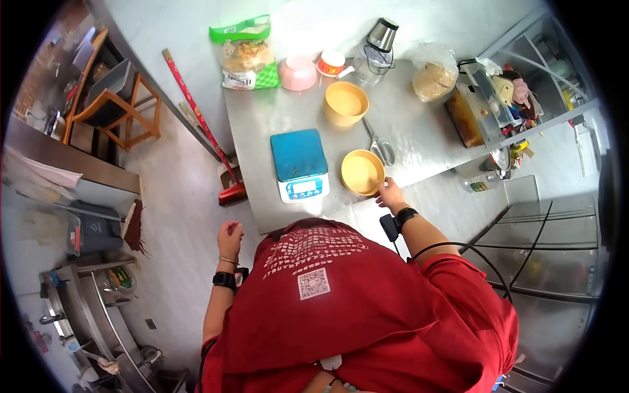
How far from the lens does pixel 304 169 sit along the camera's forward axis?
56.6 cm

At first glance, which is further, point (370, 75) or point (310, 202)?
point (370, 75)

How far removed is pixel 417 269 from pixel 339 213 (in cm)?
128.7

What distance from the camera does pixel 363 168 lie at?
65.2 centimetres

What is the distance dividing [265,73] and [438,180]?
1682 millimetres

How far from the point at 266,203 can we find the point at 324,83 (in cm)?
50.2

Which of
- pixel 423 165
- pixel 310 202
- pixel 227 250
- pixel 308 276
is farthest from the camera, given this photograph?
pixel 423 165

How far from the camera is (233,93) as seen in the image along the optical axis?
640mm

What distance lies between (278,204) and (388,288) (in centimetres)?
44.4

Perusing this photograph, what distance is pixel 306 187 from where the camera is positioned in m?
0.590

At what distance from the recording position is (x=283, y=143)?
56.7 cm

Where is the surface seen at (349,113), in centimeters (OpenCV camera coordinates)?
(13.6, -28.2, 60.1)

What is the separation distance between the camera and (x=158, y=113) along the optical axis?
1.318 meters

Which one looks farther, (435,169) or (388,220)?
(435,169)

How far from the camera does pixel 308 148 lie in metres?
0.577

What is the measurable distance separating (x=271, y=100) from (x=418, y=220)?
618 millimetres

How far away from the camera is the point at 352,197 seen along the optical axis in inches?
24.71

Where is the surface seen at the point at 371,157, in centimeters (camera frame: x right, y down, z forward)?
(20.7, -13.8, 61.4)

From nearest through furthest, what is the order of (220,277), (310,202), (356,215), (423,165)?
(220,277) < (310,202) < (423,165) < (356,215)

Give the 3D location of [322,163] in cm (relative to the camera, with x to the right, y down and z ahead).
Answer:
(4.4, -10.8, 58.0)

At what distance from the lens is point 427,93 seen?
670 mm

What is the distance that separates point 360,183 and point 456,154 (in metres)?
0.539

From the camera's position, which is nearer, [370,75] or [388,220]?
[388,220]
